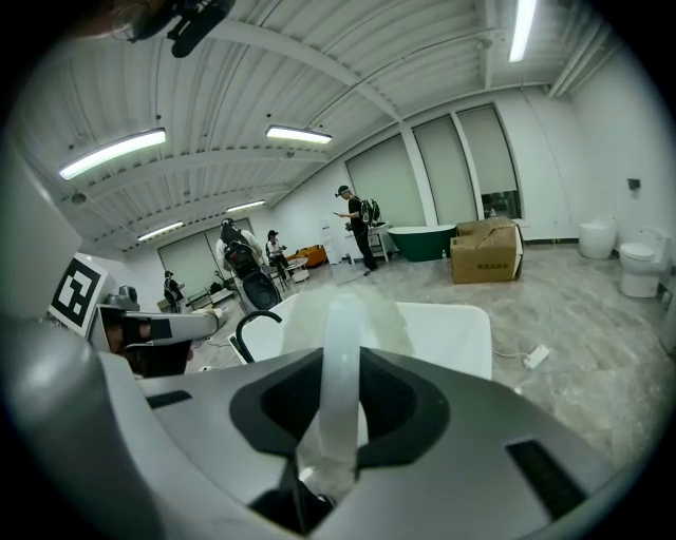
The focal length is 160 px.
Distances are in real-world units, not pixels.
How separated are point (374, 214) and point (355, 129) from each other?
6.362ft

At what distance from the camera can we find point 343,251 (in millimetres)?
4583

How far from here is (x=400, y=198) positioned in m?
3.103

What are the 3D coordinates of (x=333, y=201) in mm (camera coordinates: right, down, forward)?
(-213, -1900, 4147)

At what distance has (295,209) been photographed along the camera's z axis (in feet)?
17.161

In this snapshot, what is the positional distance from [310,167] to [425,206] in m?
3.145

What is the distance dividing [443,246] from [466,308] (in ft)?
7.085

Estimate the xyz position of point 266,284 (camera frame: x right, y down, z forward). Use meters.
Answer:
(-0.791, 0.139, 1.601)

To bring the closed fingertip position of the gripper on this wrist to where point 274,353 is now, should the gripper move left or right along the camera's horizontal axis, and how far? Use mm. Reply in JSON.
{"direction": "left", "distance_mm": 534}

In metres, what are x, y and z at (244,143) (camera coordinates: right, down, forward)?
(-1.545, -2.043, 1.911)

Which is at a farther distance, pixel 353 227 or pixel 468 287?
pixel 353 227

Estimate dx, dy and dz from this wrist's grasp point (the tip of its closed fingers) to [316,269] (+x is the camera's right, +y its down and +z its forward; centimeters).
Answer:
(-71.3, -10.3, 449.6)

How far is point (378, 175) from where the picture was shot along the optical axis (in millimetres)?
3188

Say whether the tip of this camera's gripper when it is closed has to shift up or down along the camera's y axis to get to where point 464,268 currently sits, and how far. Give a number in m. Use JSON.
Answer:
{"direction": "up", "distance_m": 0.085}

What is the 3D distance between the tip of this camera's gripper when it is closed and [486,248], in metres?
1.968

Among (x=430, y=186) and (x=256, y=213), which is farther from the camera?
(x=256, y=213)

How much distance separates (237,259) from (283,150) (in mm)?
2486

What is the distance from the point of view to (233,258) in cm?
145.1

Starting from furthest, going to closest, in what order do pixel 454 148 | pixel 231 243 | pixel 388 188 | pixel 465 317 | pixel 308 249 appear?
pixel 308 249 > pixel 388 188 > pixel 454 148 > pixel 231 243 > pixel 465 317

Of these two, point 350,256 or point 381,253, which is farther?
point 350,256

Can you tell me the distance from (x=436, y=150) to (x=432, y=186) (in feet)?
2.273

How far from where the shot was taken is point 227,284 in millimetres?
4714

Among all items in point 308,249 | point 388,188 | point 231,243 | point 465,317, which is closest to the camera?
point 465,317

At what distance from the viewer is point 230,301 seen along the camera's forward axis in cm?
425.9

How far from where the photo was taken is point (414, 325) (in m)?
0.761

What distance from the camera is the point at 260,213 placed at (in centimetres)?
549.3

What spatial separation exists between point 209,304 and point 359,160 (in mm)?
6088
